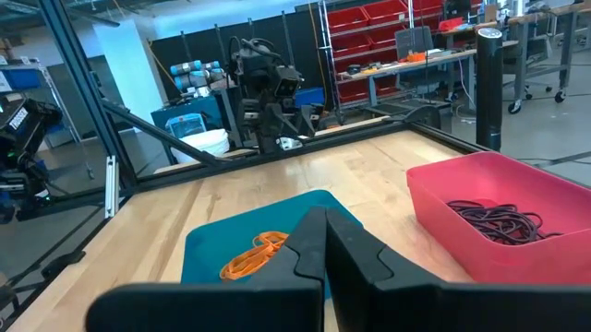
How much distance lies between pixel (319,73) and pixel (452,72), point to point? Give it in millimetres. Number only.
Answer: 1503
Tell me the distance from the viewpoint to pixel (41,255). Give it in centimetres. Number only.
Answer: 233.2
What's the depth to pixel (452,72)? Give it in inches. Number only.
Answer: 131.1
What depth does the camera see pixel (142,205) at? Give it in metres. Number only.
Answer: 0.674
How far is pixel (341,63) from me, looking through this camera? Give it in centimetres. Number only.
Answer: 359.3
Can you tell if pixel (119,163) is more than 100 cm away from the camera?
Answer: no
